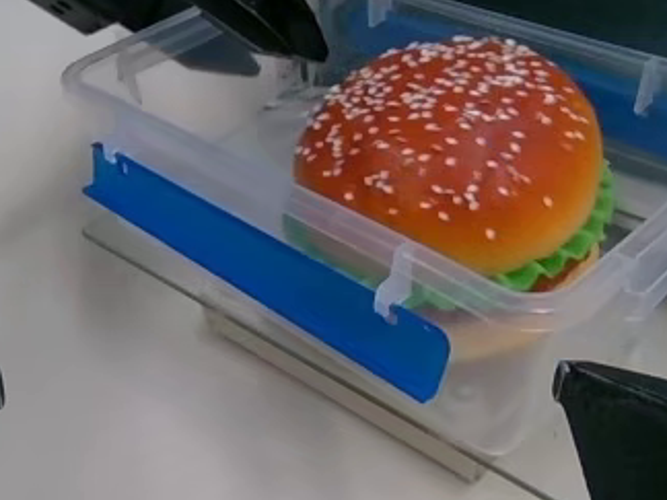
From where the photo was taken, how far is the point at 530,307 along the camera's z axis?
198mm

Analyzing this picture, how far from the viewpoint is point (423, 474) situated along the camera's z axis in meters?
0.262

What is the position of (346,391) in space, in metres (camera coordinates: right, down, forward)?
(0.004, 0.051, 0.289)

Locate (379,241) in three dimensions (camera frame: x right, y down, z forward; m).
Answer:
(0.011, -0.002, 0.214)

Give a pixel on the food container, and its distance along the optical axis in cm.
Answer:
(464, 198), 23.0 cm

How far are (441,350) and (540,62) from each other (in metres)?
0.105

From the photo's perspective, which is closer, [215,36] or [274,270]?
[274,270]

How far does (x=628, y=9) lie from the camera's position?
0.446 meters

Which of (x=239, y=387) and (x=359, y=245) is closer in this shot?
(x=359, y=245)

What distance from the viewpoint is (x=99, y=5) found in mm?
293

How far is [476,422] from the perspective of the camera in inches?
9.88

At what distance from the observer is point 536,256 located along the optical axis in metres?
0.236

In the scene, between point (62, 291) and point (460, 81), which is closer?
point (460, 81)

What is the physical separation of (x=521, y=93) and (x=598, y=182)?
3.4 cm

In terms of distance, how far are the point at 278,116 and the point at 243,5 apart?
94 millimetres

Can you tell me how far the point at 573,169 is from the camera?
0.240m

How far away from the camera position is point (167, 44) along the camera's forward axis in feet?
1.011

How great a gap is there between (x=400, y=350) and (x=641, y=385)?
0.442 feet
